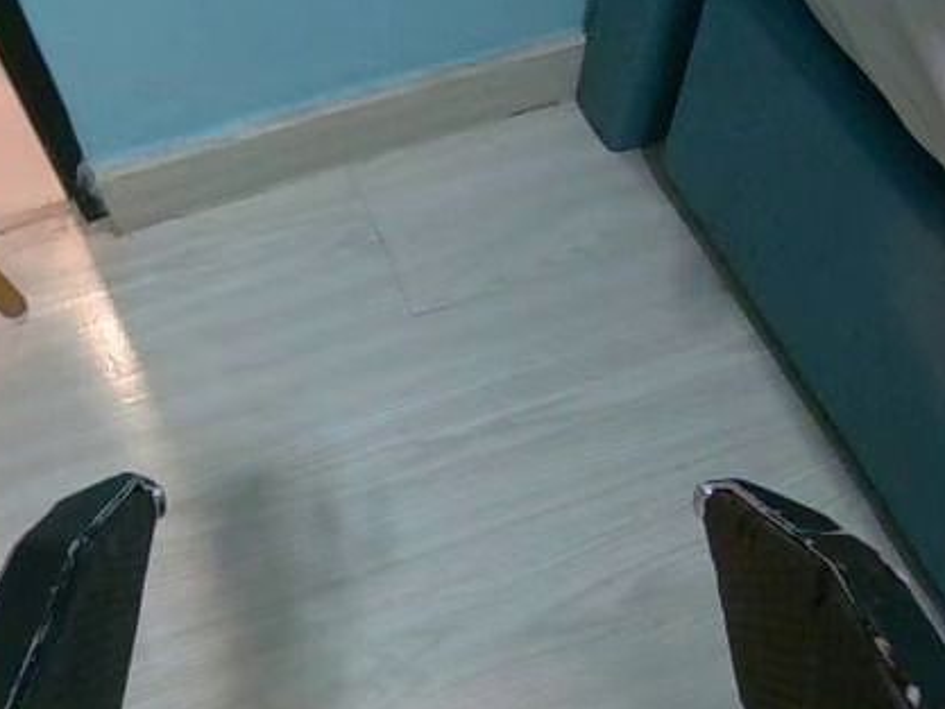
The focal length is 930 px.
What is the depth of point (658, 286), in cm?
75.4
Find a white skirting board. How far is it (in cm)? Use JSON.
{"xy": [214, 173], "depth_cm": 78.0}
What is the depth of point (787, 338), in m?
0.671
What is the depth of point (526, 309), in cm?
74.6
